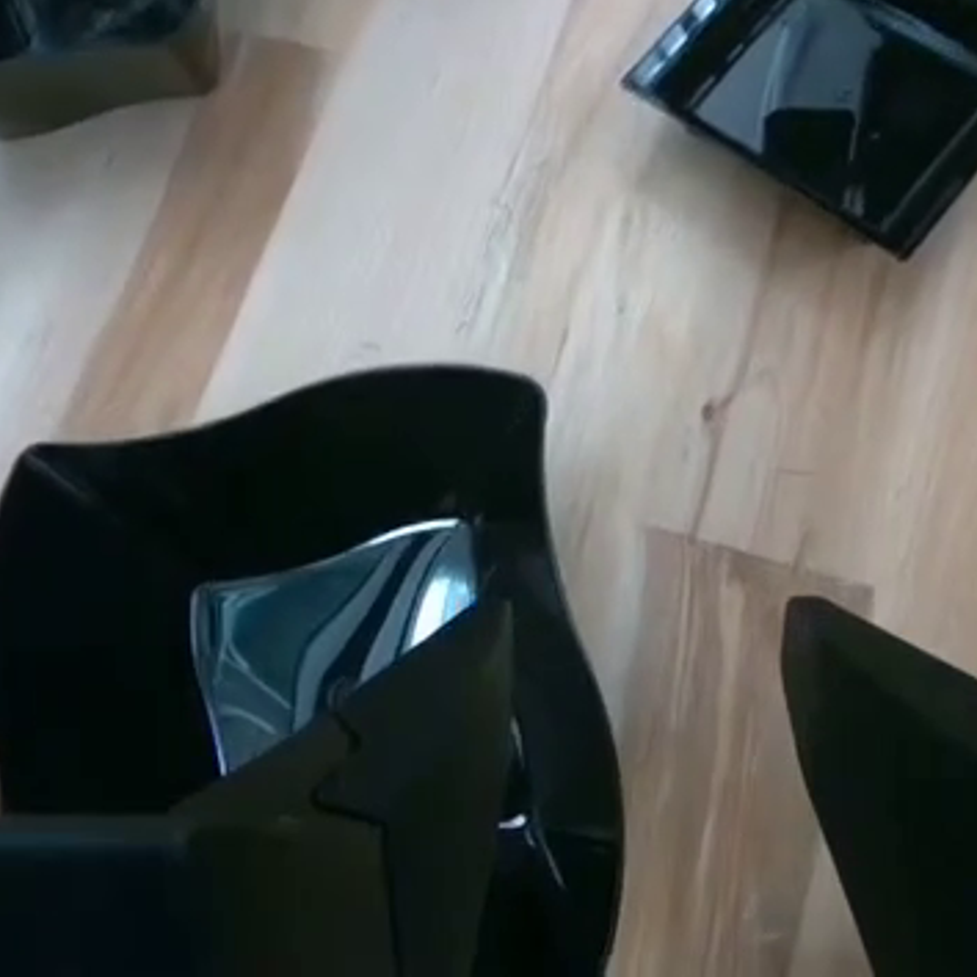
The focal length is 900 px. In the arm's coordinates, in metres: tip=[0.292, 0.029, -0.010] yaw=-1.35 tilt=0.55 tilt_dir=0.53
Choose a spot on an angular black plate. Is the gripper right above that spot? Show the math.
Angular black plate: at (862, 81)
Spot straight below the gripper: (680, 644)
Offset right in the image ≈ 0.037 m
Offset up in the image ≈ 0.105 m
Image right, in the arm's axes = (cos(yaw), sin(yaw)) = (cos(-1.35), sin(-1.35)) = (0.219, -0.976)
Image up, in the arm's axes = (-sin(yaw), cos(yaw)) = (0.976, 0.219)
Move = offset right × image right + offset up × image up = 0.037 × (0.219, -0.976) + 0.105 × (0.976, 0.219) = (0.111, -0.013) m
Goal = tip + move = (0.292, 0.029) + (0.111, -0.013) = (0.403, 0.016) m
Distance to move = √(0.111² + (-0.013)²) = 0.112 m
Lined up (within 0.02 m)? 0.112 ≥ 0.02, so no
